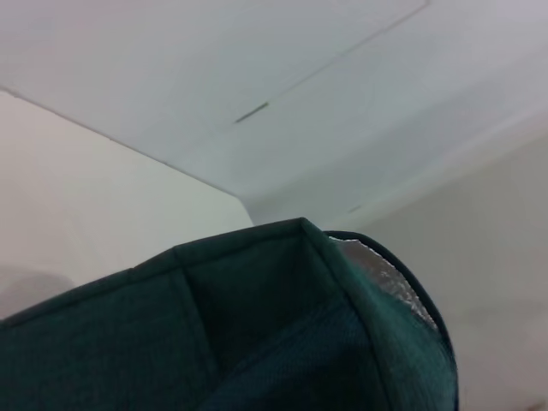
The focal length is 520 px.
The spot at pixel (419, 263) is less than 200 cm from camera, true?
yes
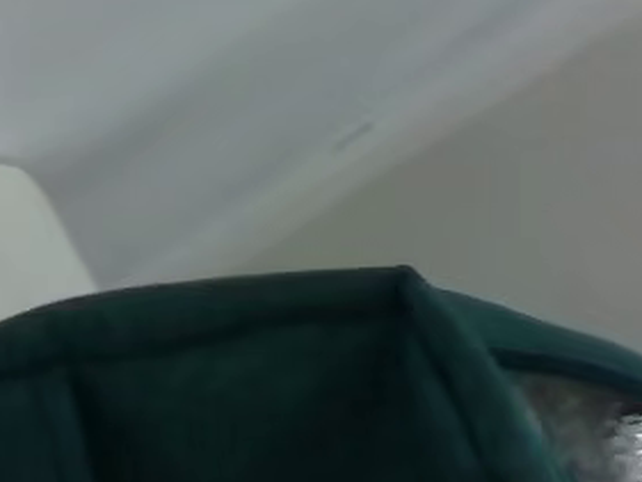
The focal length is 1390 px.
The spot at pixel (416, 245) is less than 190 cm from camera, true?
yes
